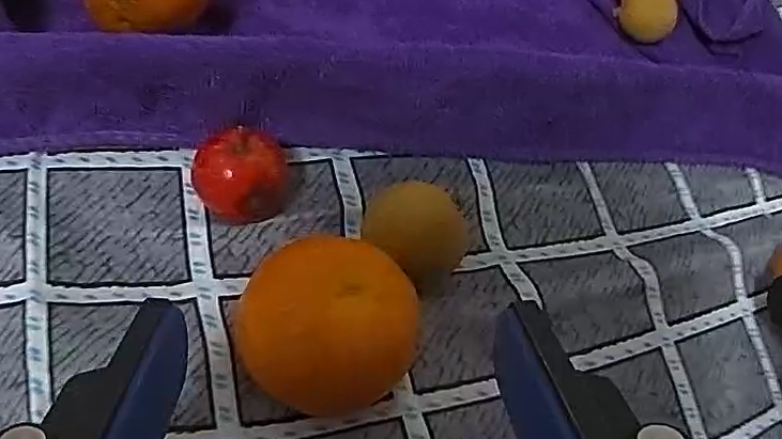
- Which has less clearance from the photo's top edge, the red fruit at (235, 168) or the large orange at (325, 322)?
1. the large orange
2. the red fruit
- 2.
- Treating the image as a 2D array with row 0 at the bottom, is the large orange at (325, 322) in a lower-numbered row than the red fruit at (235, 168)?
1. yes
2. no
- 1.
